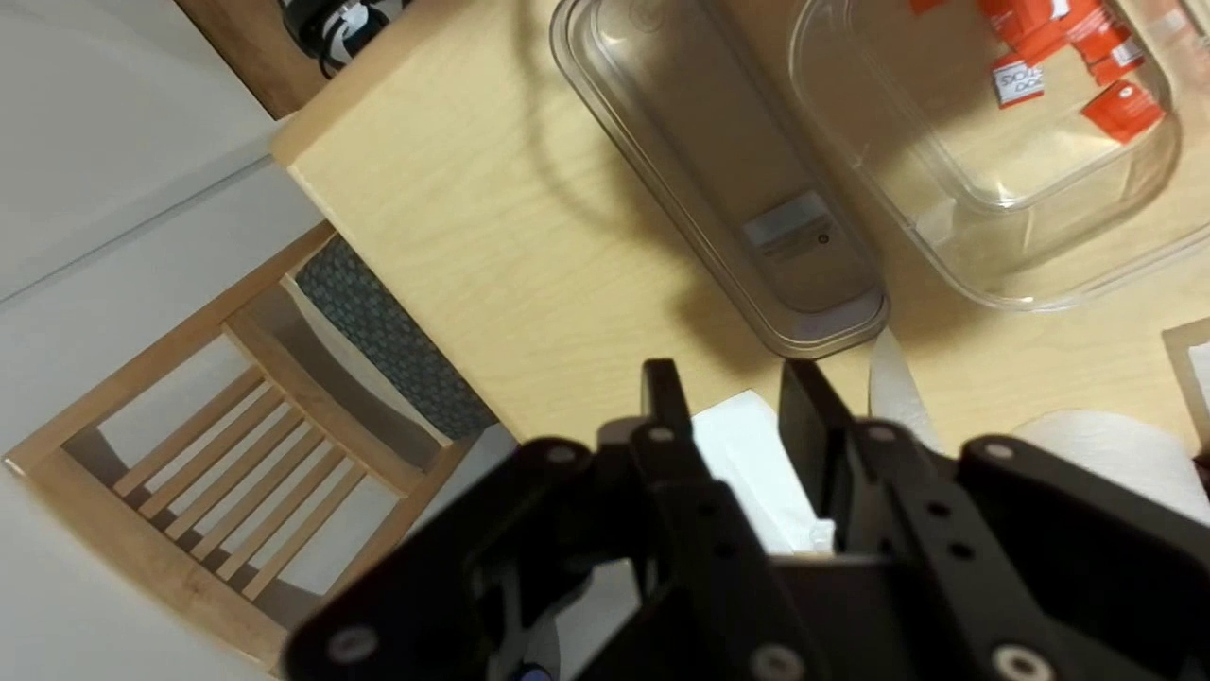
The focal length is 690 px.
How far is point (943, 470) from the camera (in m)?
0.13
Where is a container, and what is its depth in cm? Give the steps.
Pixel: (703, 130)
Edge pixels: (665, 207), (792, 113)
Size in pixels = √((792 - 665)² + (207 - 113)²) = 158 px
Physical size ≈ 9.7 cm
Depth = focal length × physical size / size in pixels = 690 × 9.7 / 158 = 42.4 cm
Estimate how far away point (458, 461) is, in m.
1.33
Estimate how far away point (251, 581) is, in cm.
106.4
